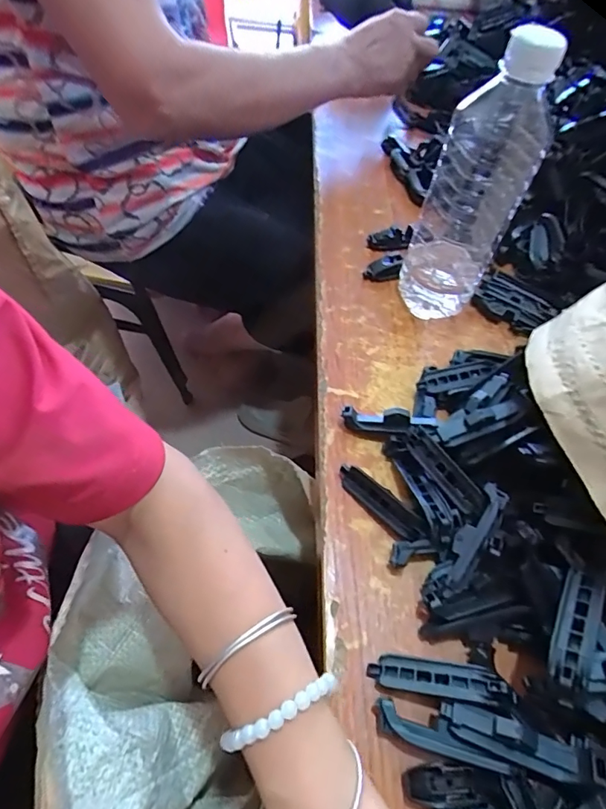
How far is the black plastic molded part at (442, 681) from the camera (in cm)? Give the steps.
Edge pixels: (366, 669), (515, 693)
True size ≈ 8.4 cm
Size in pixels = √((515 - 366)² + (693 - 669)²) = 151 px
Focal length ≈ 460 px
Distance = focal length · true size / size in pixels = 460 · 8.4 / 151 = 25.6 cm
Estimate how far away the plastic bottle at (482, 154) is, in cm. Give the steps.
Edge pixels: (537, 23), (436, 319)
True size ≈ 25.1 cm
Size in pixels = √((537 - 436)² + (319 - 23)²) = 313 px
Distance = focal length · true size / size in pixels = 460 · 25.1 / 313 = 36.9 cm
